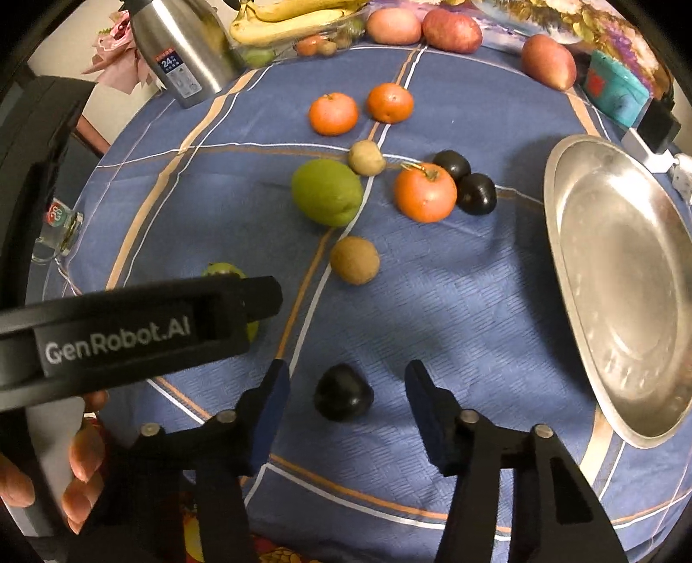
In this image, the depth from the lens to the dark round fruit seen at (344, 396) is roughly 4.7in.
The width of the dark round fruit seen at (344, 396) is 1.1in.
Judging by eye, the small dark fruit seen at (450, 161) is 5.5in from the camera.
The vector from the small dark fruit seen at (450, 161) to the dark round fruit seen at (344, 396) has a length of 5.8in.
